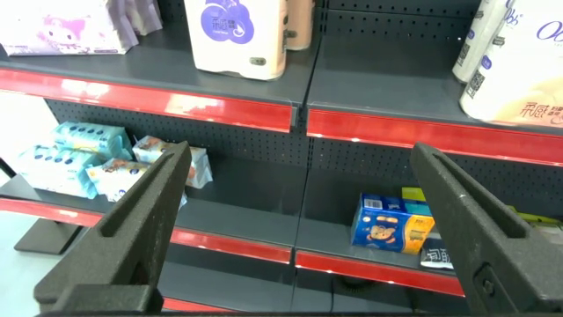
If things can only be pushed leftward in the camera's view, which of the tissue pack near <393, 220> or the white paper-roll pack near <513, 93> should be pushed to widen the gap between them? The tissue pack
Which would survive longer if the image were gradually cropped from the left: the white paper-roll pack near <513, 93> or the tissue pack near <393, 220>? The white paper-roll pack
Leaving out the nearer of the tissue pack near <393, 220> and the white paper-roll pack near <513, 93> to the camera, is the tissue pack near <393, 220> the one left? Yes
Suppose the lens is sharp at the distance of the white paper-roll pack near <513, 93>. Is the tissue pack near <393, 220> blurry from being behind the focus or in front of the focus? Behind the focus
